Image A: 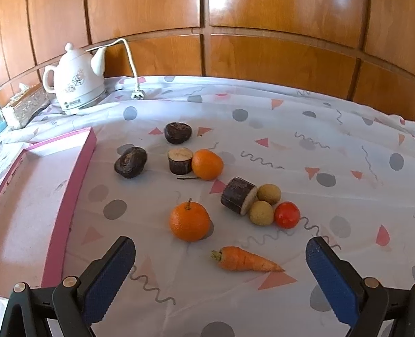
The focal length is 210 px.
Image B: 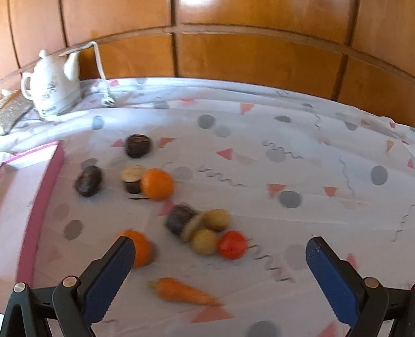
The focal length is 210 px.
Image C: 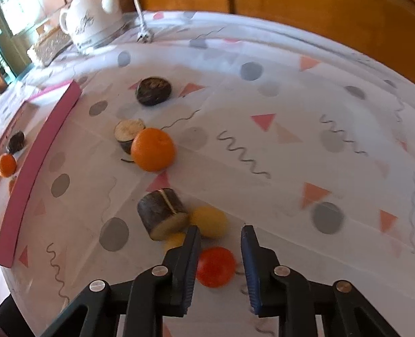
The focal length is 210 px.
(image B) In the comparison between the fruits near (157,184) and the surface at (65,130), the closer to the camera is the fruits near (157,184).
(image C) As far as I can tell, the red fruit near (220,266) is 13 cm from the camera.
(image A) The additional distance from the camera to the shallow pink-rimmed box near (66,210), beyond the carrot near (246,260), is 3 cm.
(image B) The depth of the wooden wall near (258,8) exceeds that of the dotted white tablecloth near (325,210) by 9 cm.
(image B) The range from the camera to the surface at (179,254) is 20 cm.
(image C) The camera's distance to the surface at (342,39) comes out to 24 cm.
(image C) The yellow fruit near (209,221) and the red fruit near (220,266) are 3 cm apart.
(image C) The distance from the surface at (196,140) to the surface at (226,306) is 15 cm.
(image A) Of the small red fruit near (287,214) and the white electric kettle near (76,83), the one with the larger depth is the white electric kettle.
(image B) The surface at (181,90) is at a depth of 44 cm.
